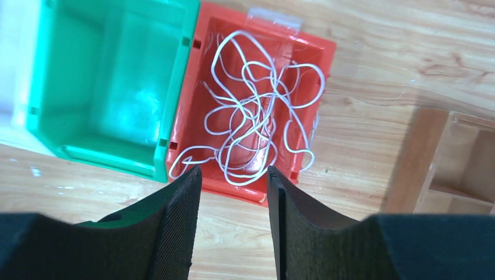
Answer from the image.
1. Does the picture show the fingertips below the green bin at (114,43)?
Yes.
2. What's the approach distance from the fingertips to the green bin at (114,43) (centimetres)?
About 17.7 centimetres along the axis.
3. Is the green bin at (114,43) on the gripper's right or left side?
I'd say left.
